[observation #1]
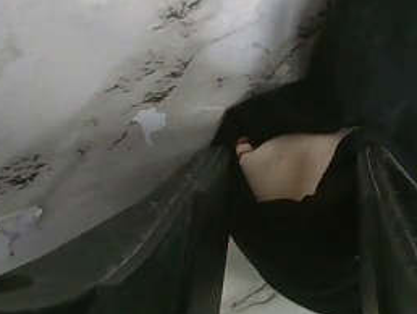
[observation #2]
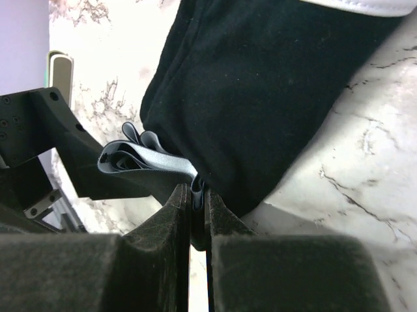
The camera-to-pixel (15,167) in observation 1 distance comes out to 13.0 centimetres.
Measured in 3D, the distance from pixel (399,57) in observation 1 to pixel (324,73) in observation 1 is 1.9 centimetres.
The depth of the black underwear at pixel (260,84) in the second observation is 10.8 centimetres.
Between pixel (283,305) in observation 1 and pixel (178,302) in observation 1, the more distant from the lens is pixel (283,305) in observation 1.
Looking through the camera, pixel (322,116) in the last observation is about 9.9 centimetres away.
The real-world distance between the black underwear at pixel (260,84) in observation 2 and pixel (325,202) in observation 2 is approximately 5.6 centimetres.
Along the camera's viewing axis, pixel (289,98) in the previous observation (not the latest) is 14.9 centimetres out.
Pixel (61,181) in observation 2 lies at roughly 51.5 centimetres from the camera.
